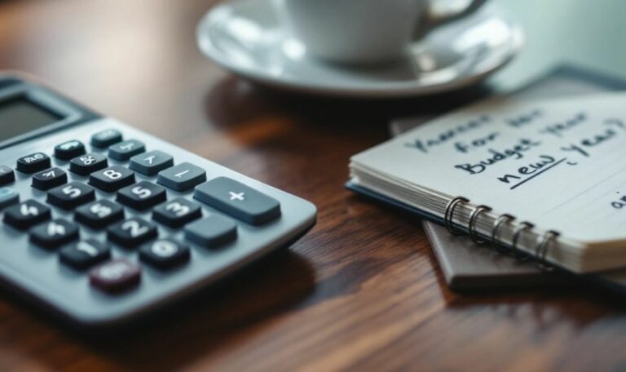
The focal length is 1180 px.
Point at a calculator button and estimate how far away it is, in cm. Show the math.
Location: (238, 201)
Opposite edges: (197, 187), (279, 214)
Span in the image = sqrt((279 - 197)^2 + (214 - 187)^2) = 86 px
Actual span: about 2.4 cm
Depth = focal length * actual span / span in the image = 1180 * 2.4 / 86 = 32.9 cm
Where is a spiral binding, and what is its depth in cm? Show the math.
Location: (496, 231)
Opposite edges: (444, 210), (548, 250)
Span in the image = sqrt((548 - 444)^2 + (250 - 210)^2) = 111 px
Actual span: about 3.0 cm
Depth = focal length * actual span / span in the image = 1180 * 3.0 / 111 = 31.9 cm
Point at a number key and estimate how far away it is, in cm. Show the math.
Location: (115, 275)
Opposite edges: (89, 278), (140, 272)
Span in the image = sqrt((140 - 89)^2 + (278 - 272)^2) = 51 px
Actual span: about 1.3 cm
Depth = focal length * actual span / span in the image = 1180 * 1.3 / 51 = 30.1 cm
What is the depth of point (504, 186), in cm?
34.3
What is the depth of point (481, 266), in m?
0.317
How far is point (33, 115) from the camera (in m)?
0.386
